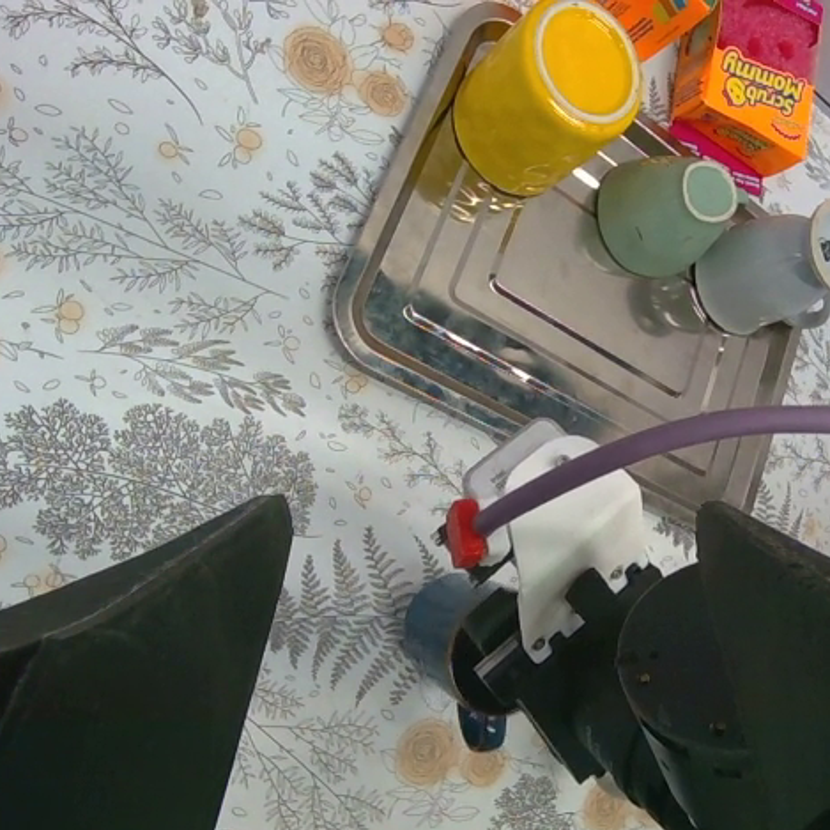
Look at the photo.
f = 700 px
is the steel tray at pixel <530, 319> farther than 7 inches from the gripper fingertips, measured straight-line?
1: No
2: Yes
2
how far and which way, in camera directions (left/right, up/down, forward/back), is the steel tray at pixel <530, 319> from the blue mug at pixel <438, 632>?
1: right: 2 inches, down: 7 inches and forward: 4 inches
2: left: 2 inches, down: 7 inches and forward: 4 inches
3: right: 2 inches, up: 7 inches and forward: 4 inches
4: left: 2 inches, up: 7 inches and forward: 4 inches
3
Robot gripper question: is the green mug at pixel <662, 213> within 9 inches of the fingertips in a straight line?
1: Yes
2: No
2
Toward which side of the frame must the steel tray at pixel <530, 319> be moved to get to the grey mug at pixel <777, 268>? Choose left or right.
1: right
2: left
1
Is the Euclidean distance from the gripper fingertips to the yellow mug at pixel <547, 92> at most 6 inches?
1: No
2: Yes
1
